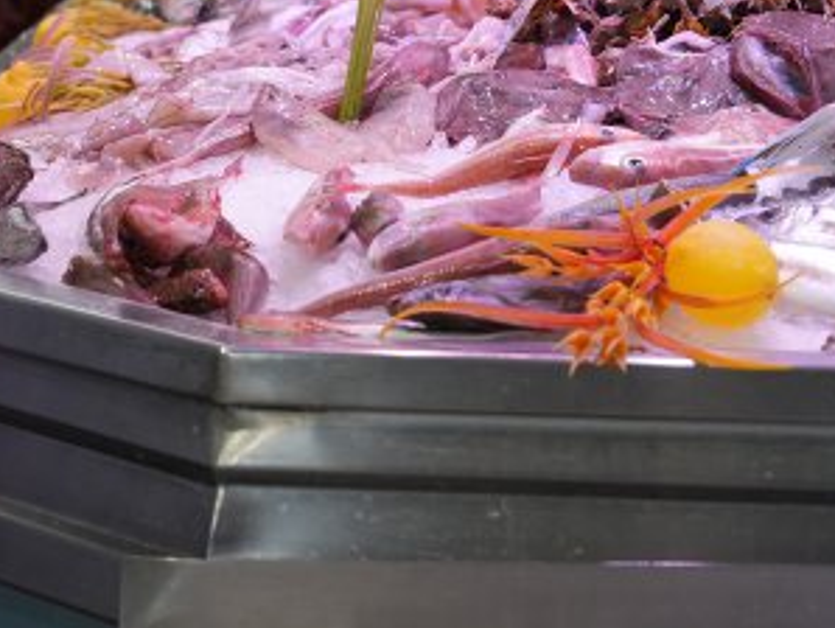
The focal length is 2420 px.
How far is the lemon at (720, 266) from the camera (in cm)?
171.5
